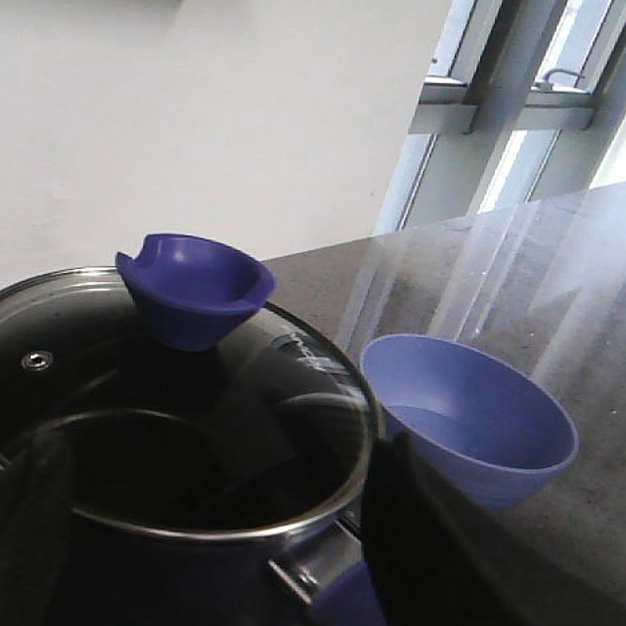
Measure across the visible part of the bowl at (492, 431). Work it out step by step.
True size ≈ 15.0 cm
Opposite edges: (374, 341), (552, 478)
Size in the image = sqrt((552 - 374)^2 + (478 - 341)^2) = 225 px
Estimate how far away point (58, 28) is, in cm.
45.0
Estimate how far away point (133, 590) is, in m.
0.204
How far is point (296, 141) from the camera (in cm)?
68.0
